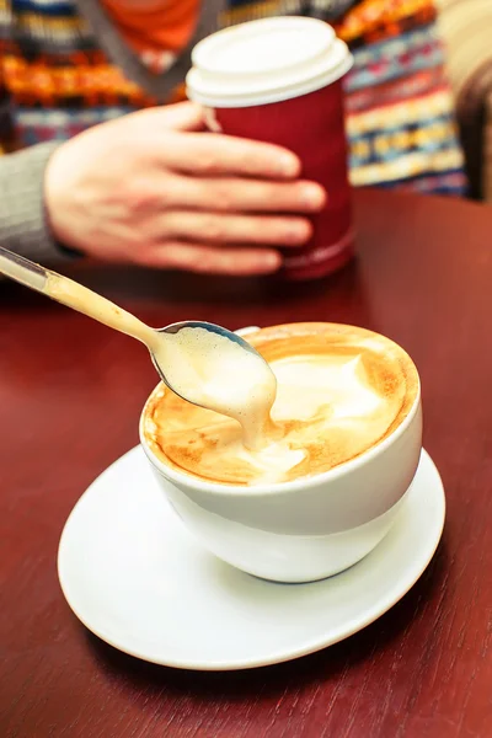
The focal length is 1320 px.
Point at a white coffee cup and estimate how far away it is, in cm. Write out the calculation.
Pixel: (300, 509)
Endpoints: (190, 529), (406, 490)
Span in the image = √((406 − 190)² + (529 − 490)²) = 219 px
Physical span ≈ 8.3 cm
Depth = focal length × physical span / span in the image = 1320 × 8.3 / 219 = 50.0 cm
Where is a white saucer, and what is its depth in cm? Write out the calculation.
Pixel: (213, 595)
Endpoints: (58, 570), (412, 584)
Span in the image = √((412 − 58)² + (584 − 570)²) = 354 px
Physical span ≈ 14.1 cm
Depth = focal length × physical span / span in the image = 1320 × 14.1 / 354 = 52.6 cm
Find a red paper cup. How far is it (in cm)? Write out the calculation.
Pixel: (285, 115)
Endpoints: (249, 23), (345, 262)
Span in the image = √((345 − 249)² + (262 − 23)²) = 258 px
Physical span ≈ 14.0 cm
Depth = focal length × physical span / span in the image = 1320 × 14.0 / 258 = 71.6 cm
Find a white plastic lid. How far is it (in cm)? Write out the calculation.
Pixel: (266, 62)
Endpoints: (186, 79), (347, 47)
Span in the image = √((347 − 186)² + (79 − 47)²) = 164 px
Physical span ≈ 8.9 cm
Depth = focal length × physical span / span in the image = 1320 × 8.9 / 164 = 71.6 cm
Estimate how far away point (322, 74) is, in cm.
70.3
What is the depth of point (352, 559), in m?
0.516
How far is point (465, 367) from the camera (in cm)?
64.3
